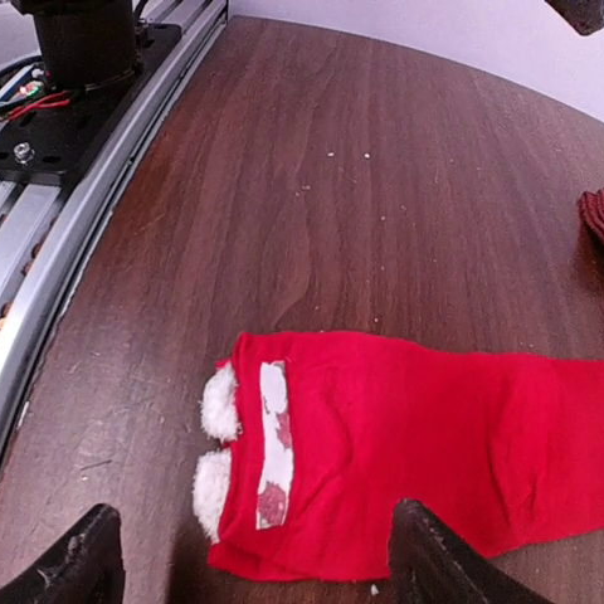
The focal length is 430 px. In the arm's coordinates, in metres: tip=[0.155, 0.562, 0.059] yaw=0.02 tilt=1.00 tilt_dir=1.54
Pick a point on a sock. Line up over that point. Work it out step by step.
Sock: pixel (520, 447)
Going straight down, the gripper lands at: (251, 532)
Offset right in the picture ≈ 0.102 m
Offset up in the picture ≈ 0.021 m
Picture right, in the arm's axes = (cos(yaw), sin(yaw)) = (cos(0.02), sin(0.02)) = (1.000, 0.020)
Picture up, in the arm's axes = (-sin(yaw), cos(yaw)) = (-0.020, 1.000)
Move = offset right · picture right + offset up · picture up = 0.102 · (1.000, 0.020) + 0.021 · (-0.020, 1.000) = (0.102, 0.023) m
Goal = tip + move = (0.155, 0.562) + (0.102, 0.023) = (0.257, 0.585) m
Length of the move = √(0.102² + 0.023²) = 0.105 m
Lined up before moving (within 0.02 m)? 0.105 ≥ 0.02, so no
